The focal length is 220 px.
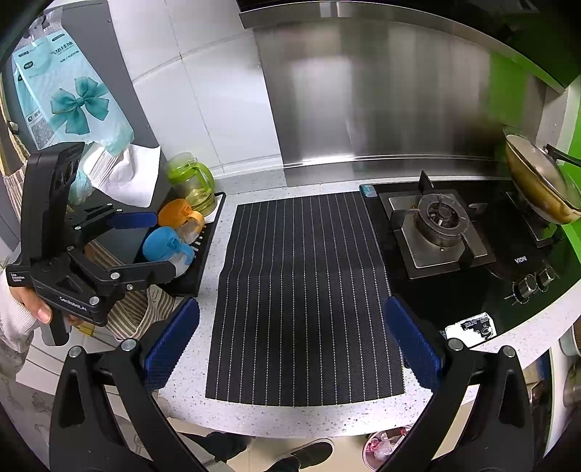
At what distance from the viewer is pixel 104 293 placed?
10.3cm

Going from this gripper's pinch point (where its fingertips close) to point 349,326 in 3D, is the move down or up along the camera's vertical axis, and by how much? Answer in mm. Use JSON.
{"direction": "down", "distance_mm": 104}

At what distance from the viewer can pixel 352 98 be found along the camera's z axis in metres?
0.391

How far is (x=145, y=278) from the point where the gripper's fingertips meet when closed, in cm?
10.3

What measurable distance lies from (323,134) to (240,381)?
19.88 inches

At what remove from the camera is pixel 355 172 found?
524 millimetres

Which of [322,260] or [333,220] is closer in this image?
[322,260]

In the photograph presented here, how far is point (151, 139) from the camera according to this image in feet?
1.406

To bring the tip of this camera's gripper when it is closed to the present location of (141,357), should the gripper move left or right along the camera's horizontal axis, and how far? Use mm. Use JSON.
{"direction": "left", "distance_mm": 57}

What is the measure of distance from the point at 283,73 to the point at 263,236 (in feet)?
1.123

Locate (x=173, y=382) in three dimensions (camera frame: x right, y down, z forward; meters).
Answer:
(-0.200, 0.251, 0.284)

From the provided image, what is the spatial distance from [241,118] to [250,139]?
0.056 metres

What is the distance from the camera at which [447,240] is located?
1.123 feet

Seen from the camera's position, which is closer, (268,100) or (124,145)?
(124,145)

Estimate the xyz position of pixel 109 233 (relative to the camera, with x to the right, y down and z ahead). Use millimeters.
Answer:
(-328, -4, 307)

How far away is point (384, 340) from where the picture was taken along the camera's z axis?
291mm

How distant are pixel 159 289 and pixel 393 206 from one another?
1.662ft

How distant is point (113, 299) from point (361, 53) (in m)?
0.514

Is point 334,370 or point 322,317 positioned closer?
point 334,370

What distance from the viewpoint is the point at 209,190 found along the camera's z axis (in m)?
0.502

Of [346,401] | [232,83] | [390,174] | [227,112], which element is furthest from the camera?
[390,174]

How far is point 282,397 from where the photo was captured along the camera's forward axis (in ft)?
0.857

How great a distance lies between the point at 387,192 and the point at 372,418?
46.0 cm

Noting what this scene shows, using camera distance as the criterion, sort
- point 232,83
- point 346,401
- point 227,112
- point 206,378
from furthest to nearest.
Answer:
point 227,112 > point 232,83 > point 206,378 > point 346,401

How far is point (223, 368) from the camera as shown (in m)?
0.299

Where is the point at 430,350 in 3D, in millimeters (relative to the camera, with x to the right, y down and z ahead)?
(52, 43, 63)

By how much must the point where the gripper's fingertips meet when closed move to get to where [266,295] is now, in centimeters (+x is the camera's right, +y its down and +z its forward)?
(-4.2, 6.7, 24.7)
